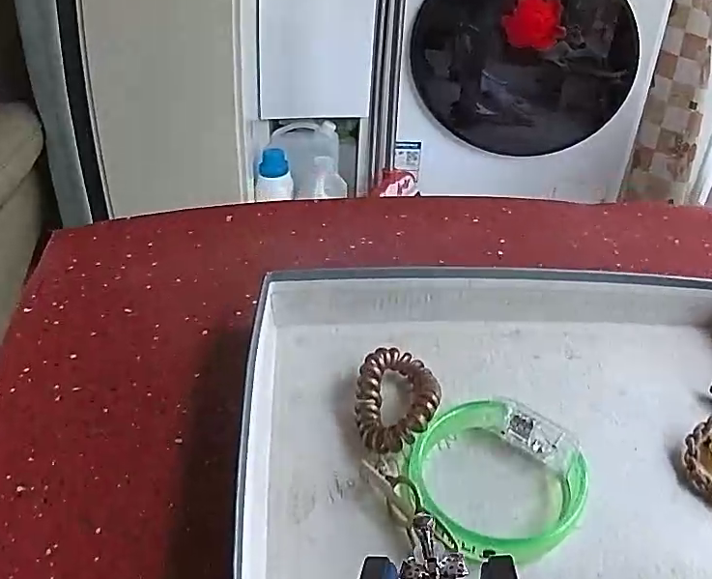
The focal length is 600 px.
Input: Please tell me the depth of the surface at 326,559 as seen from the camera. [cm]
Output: 21.0 centimeters
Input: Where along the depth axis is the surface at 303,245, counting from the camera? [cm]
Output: 39.5 centimeters
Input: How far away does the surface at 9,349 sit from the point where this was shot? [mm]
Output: 317 millimeters
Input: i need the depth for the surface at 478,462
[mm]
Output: 245 millimeters
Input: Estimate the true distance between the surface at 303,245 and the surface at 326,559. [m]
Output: 0.228 meters
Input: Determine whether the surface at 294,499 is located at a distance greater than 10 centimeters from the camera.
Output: yes
